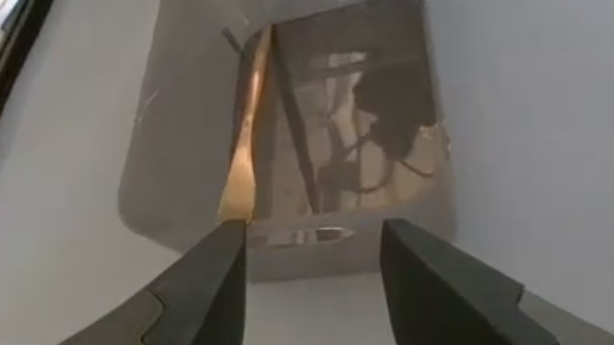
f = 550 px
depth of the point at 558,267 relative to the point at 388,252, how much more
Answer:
5.2 inches
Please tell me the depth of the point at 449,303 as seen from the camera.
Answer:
3.1 inches
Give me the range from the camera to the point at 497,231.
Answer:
9.9 inches
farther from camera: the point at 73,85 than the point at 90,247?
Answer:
yes
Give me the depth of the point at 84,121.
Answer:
15.0 inches
